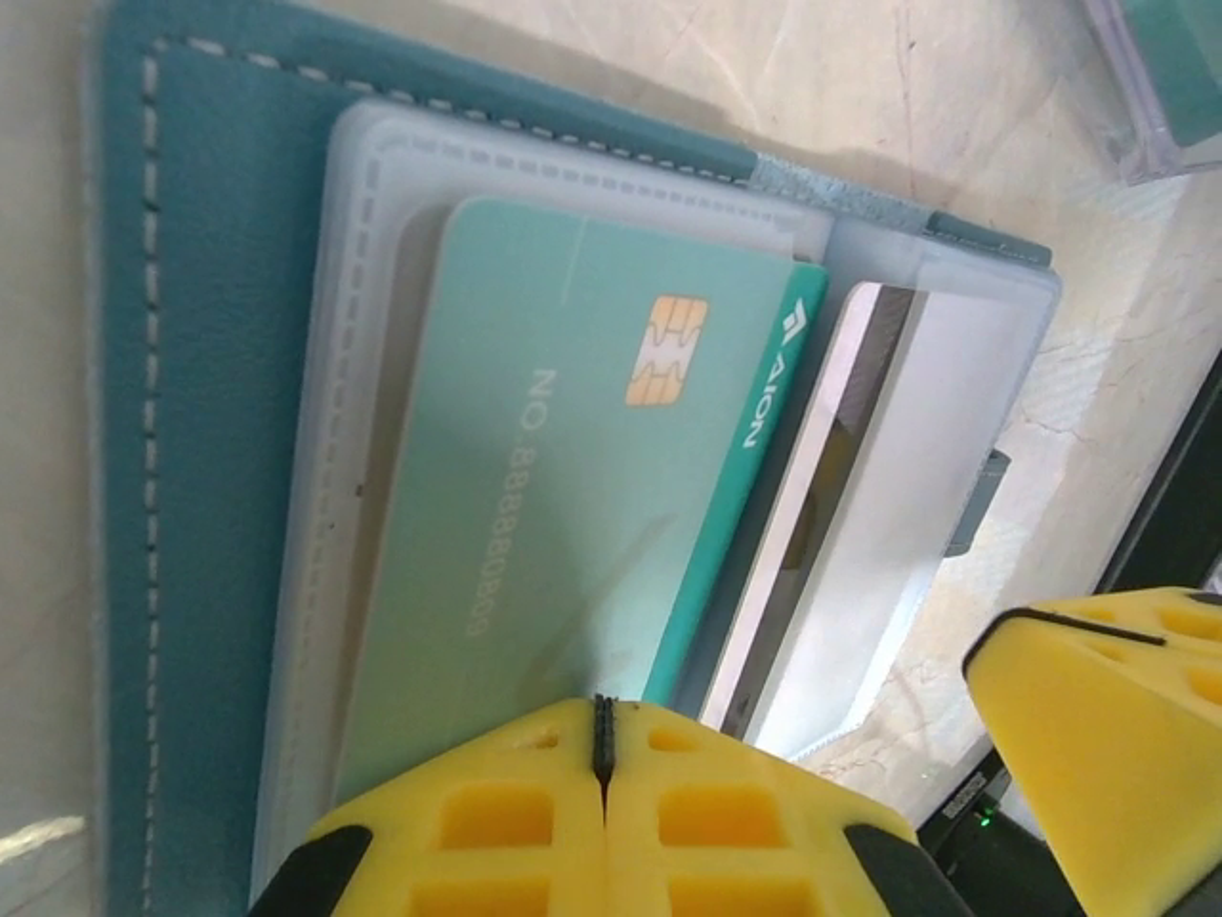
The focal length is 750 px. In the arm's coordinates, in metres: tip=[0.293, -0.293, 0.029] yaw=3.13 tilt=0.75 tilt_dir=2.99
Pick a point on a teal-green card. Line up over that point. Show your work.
Teal-green card: at (604, 363)
Going straight down, the gripper lands at: (541, 687)
Offset right in the image ≈ 0.001 m
Offset up in the image ≈ 0.051 m
Image right, in the arm's axes = (cos(yaw), sin(yaw)) = (cos(3.13), sin(3.13)) = (-1.000, 0.012)
Image up, in the arm's axes = (-sin(yaw), cos(yaw)) = (-0.012, -1.000)
Move = offset right × image right + offset up × image up = 0.001 × (-1.000, 0.012) + 0.051 × (-0.012, -1.000) = (-0.002, -0.051) m
Target = tip + move = (0.293, -0.293) + (-0.002, -0.051) = (0.291, -0.344) m
Length of the move = √((-0.002)² + (-0.051)²) = 0.051 m
Lined up to begin with (within 0.02 m)? 0.051 ≥ 0.02, so no
